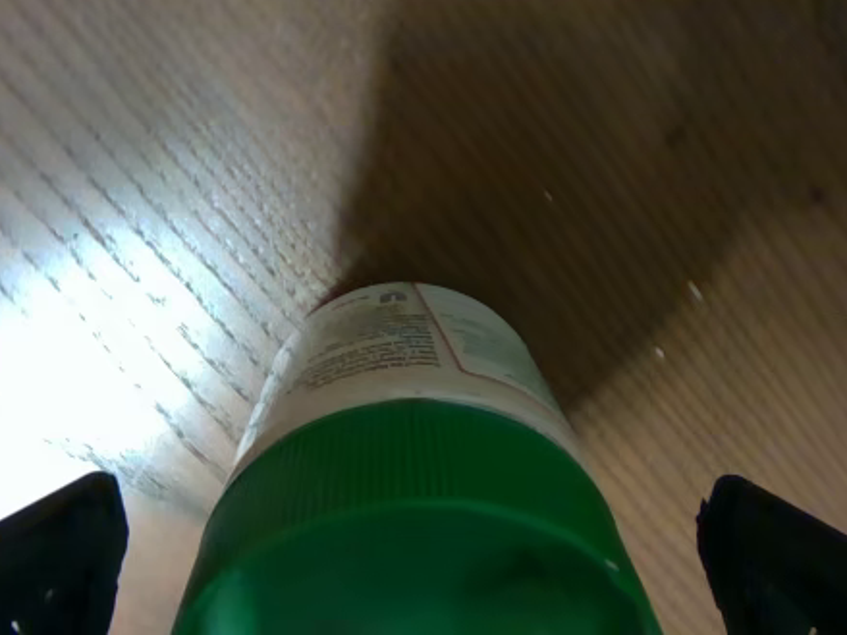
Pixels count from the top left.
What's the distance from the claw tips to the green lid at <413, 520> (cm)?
about 2.5 cm

